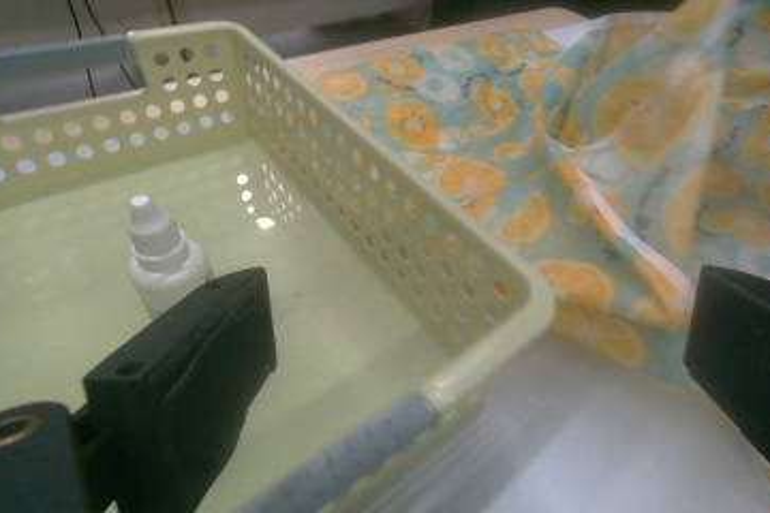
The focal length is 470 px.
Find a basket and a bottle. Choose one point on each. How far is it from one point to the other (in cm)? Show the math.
Basket: pixel (409, 304), depth ≈ 25.2 cm
Bottle: pixel (167, 261), depth ≈ 18.8 cm
Offset across the image ≈ 9.8 cm
Depth offset = 25.2 − 18.8 = 6.4 cm
Straight-line distance = √(offset across the image² + depth offset²) = √(9.8² + 6.4²) = 11.7 cm
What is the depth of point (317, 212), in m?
0.302
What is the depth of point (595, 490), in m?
0.204
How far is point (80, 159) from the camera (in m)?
0.292
